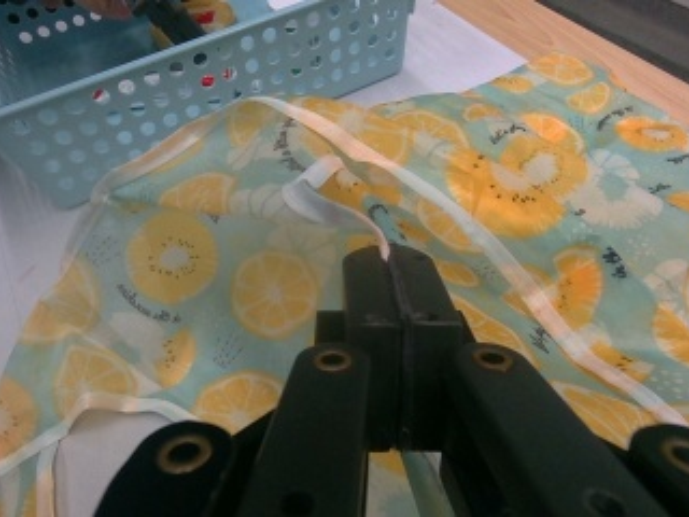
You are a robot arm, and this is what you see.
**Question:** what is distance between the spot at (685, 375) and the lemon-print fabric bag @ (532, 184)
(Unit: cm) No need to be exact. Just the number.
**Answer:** 11

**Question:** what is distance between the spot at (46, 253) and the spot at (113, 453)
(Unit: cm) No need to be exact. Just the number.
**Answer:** 14

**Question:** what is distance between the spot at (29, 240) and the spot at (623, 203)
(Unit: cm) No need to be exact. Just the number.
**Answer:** 35

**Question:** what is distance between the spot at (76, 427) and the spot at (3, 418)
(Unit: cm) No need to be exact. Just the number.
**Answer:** 4

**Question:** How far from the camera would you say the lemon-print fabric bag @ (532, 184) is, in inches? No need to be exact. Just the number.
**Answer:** 10

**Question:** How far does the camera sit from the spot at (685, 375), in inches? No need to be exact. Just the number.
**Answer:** 8

